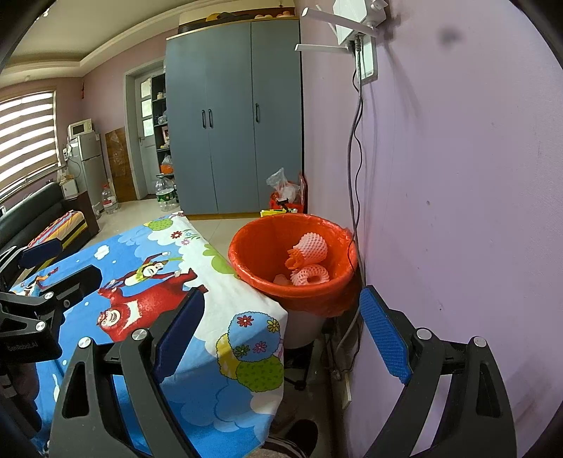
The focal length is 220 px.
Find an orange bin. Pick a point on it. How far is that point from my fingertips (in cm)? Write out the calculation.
Where the fingertips would meet: pixel (285, 292), depth ≈ 12.9 cm
Orange bin: pixel (259, 248), depth ≈ 51.7 cm
Forward = object depth - fingertip depth = 51.7 - 12.9 = 38.8 cm
Right of the fingertips ≈ -6.0 cm
Down from the fingertips ≈ 0.3 cm
Total distance = sqrt(forward^2 + right^2 + down^2) = sqrt(38.8^2 + (-6.0)^2 + 0.3^2) = 39.3 cm
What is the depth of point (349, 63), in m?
0.356
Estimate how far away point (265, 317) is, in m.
0.323
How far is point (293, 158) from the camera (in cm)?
180.0
